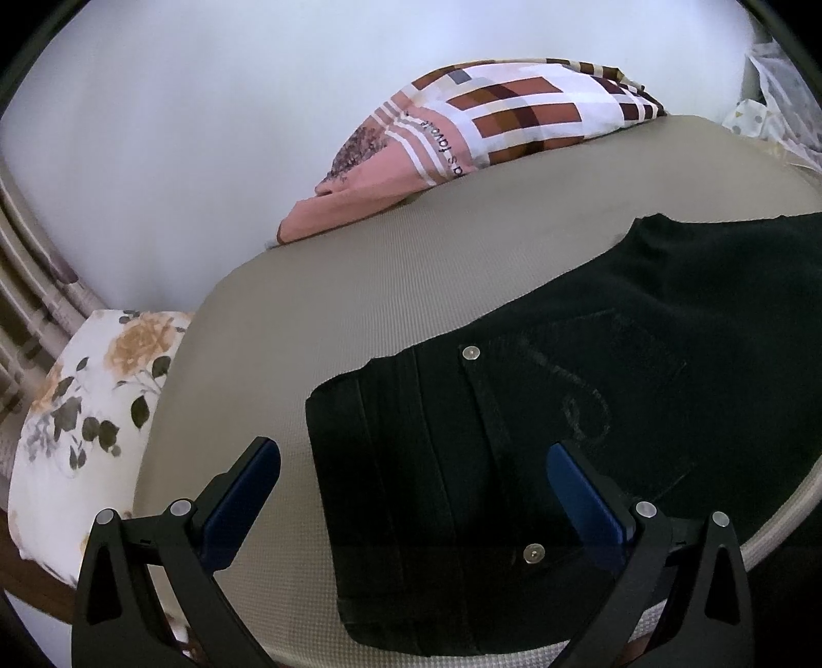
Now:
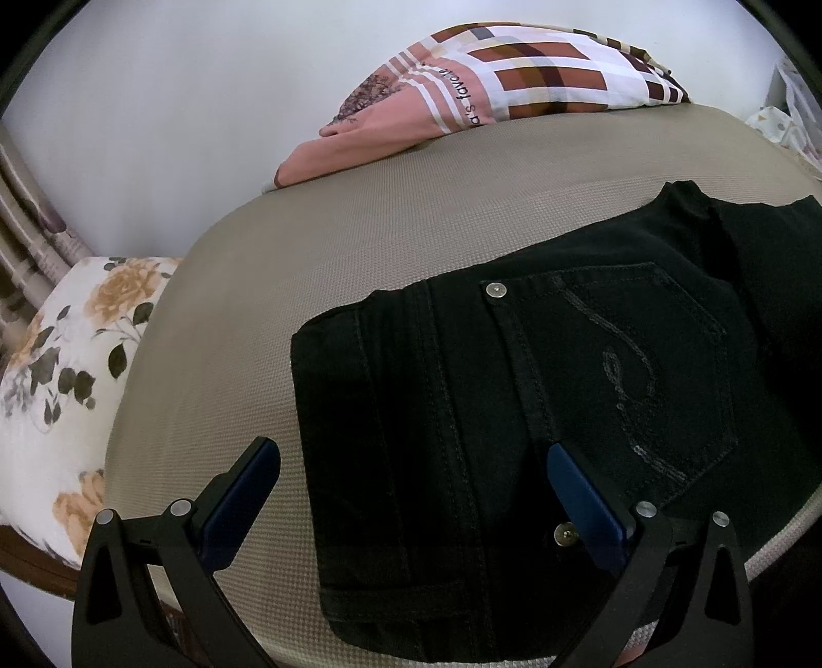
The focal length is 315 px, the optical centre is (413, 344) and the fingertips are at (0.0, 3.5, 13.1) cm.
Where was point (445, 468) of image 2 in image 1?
[431, 505]
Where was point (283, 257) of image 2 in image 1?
[291, 318]
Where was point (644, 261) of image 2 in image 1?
[605, 309]
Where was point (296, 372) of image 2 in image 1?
[311, 432]
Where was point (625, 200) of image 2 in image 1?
[596, 240]
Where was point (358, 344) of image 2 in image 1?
[359, 407]
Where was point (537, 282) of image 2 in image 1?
[506, 343]
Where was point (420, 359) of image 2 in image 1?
[408, 419]
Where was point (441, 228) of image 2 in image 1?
[429, 288]
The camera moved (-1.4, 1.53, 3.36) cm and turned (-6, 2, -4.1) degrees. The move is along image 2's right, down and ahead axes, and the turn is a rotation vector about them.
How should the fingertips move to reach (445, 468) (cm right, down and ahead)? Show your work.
In image 1: (431, 505)
Lens distortion: small
Corrected for the turn = (431, 505) rotated by (6, -2, 4.1) degrees = (410, 466)
Disparity in x = 410 − 445 = -35 px
Pixels from centre = 410 − 413 = -3 px
Depth = (focal length × move right − pixels from centre × move ahead) / disparity = (315 × (-1.4) − (-3) × 3.36) / (-35) = (-441 − (-10.08)) / (-35) = -430.92 / (-35) = 12.3 cm
Right of the camera ≈ 1.3 cm
Down from the camera ≈ 5.1 cm
Offset = (right, down, depth) − fingertips = (1.3, 5.1, 12.3) − (0.0, 3.5, 13.1) = (1.3, 1.6, -0.8) cm
Between the fingers? maybe
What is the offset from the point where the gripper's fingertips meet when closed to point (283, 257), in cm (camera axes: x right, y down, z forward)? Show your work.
In image 1: (291, 318)
Lens distortion: too large to triangulate
Estimated depth ≈ 31.5 cm
Right of the camera ≈ -14.2 cm
Down from the camera ≈ -9.6 cm
Offset = (right, down, depth) − fingertips = (-14.2, -9.6, 31.5) − (0.0, 3.5, 13.1) = (-14.2, -13.1, 18.4) cm
Between the fingers? no
